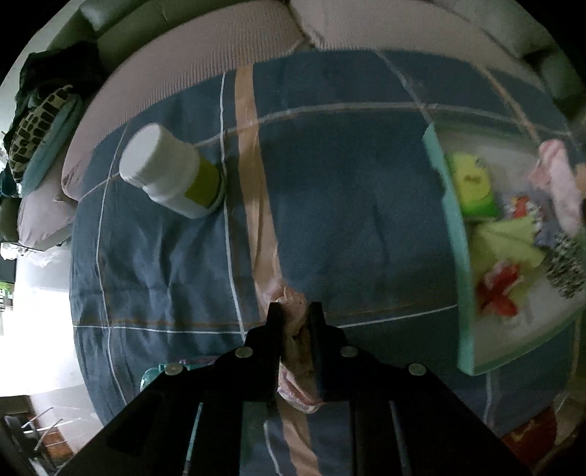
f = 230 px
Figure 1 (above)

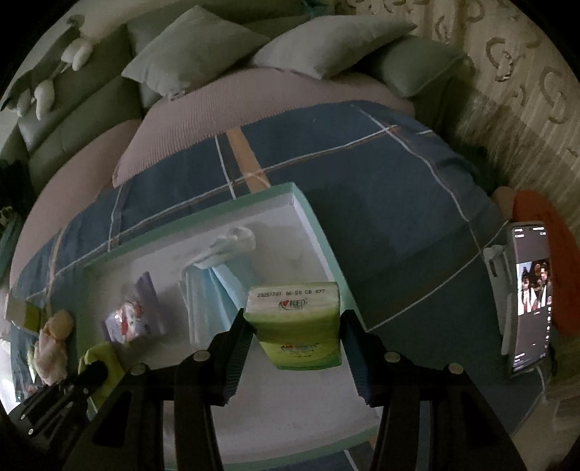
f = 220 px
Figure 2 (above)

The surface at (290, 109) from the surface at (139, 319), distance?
401 mm
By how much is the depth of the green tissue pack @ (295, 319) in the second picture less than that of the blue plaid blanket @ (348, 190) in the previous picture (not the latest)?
96 mm
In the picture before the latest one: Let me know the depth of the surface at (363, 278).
178 mm
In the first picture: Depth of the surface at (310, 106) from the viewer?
218 mm
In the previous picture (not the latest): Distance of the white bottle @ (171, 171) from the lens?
149 mm
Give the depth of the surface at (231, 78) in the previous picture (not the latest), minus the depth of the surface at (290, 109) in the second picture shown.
-92 mm
